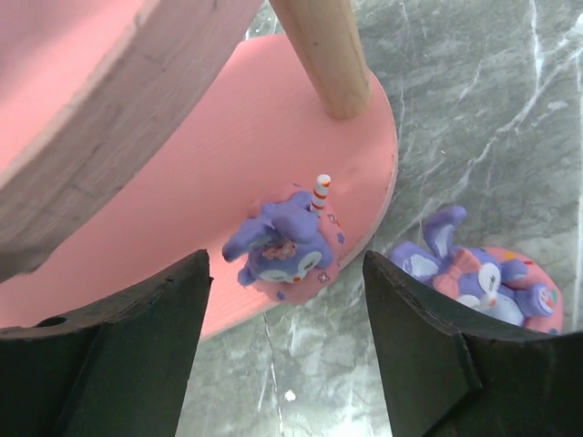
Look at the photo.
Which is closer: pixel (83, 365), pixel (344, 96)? Pixel (83, 365) is closer to the camera.
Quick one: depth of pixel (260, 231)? 6.2 inches.
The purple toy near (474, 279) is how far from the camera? Maybe 6.1 inches.
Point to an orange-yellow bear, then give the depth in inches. I can't answer that: there isn't an orange-yellow bear in the photo.
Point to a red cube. I don't see the red cube anywhere in the frame.
